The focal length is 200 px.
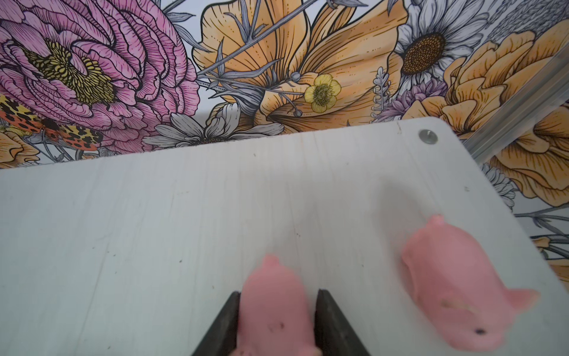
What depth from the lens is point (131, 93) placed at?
1.061ft

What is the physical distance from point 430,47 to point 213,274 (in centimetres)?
37.6

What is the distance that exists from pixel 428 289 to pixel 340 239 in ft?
0.141

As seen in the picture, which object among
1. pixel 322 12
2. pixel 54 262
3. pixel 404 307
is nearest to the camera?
pixel 404 307

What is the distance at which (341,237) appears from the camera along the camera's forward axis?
114mm

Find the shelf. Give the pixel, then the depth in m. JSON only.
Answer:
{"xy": [154, 230], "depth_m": 0.123}

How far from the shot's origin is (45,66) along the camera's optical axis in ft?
0.940

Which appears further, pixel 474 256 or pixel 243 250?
pixel 243 250

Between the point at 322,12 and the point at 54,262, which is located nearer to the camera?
the point at 54,262

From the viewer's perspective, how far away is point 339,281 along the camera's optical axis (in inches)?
4.08

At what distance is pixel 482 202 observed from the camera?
120 millimetres

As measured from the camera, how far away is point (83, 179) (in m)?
0.146

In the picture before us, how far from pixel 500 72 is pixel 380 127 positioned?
330 mm

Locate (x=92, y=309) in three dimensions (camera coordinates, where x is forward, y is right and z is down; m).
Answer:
(0.104, -0.098, 0.059)

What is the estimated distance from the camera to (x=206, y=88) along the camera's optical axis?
31.9 centimetres

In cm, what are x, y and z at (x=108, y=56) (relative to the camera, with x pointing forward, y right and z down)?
(27.7, -23.8, -17.2)

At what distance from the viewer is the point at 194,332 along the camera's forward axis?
0.316ft

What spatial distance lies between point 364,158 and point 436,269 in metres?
0.076
